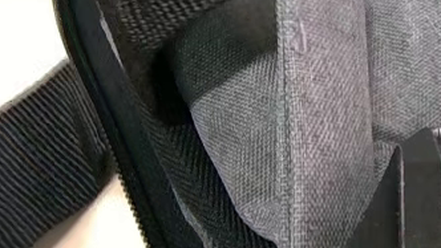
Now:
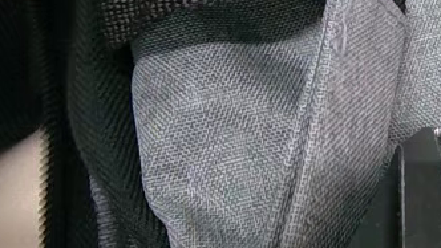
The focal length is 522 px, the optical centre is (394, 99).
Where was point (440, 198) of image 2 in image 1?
on the gripper
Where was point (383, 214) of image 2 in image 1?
on the gripper
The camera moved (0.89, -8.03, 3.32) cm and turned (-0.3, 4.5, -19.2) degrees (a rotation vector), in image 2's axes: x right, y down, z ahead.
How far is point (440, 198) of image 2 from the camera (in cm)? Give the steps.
Same point in image 1: it moves with the camera, so can't triangulate
Estimated depth ~ 6.9 cm
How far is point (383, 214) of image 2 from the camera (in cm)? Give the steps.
Same point in image 1: it moves with the camera, so can't triangulate
Estimated depth ~ 6.9 cm
